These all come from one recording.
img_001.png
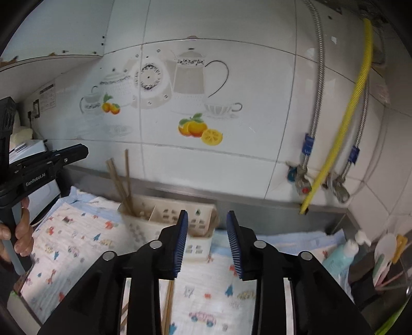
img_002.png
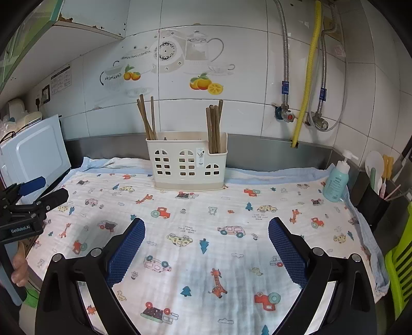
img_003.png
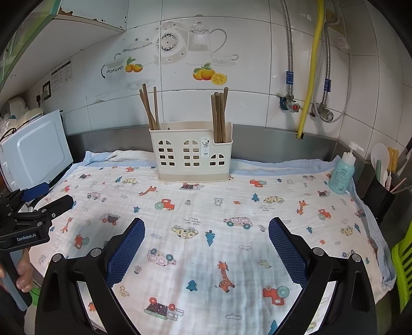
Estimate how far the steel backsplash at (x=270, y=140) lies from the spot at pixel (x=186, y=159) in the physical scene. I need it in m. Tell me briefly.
Close to 0.280 metres.

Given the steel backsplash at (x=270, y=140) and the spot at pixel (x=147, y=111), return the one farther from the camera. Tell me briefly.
Looks like the steel backsplash at (x=270, y=140).

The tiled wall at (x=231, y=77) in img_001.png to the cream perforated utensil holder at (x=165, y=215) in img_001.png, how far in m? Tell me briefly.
0.324 metres

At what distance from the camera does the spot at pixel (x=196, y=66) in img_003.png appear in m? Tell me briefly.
Close to 0.384 metres.

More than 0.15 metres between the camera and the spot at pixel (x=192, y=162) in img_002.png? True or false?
true

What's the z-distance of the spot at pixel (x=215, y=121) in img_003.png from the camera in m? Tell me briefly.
That's 0.299 metres.

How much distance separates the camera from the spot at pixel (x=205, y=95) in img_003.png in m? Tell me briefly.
Approximately 0.432 metres.

